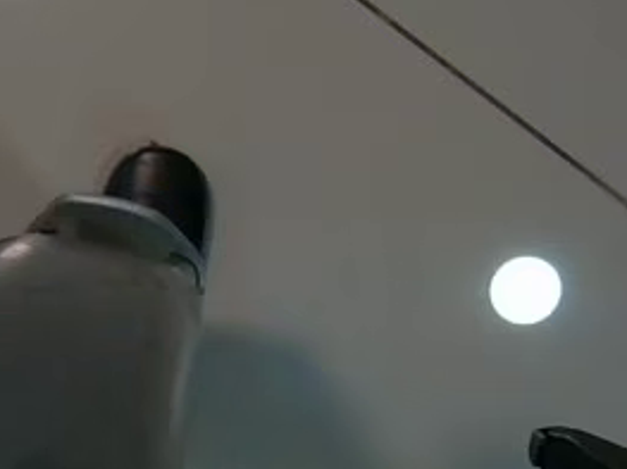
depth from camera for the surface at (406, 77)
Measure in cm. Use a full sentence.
Measured from the camera, the surface at (406, 77) is 61.6 cm away.
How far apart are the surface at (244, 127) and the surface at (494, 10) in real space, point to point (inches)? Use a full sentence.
As the crow flies, the surface at (244, 127) to the surface at (494, 10) is 6.5 in.
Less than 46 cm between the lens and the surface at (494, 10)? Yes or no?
no
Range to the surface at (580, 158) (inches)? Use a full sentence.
Seen from the camera, the surface at (580, 158) lies at a depth of 25.0 in.
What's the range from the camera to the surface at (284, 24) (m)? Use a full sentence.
In this image, the depth of the surface at (284, 24) is roughly 0.603 m.
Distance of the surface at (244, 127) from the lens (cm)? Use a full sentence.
The surface at (244, 127) is at a depth of 60.8 cm.
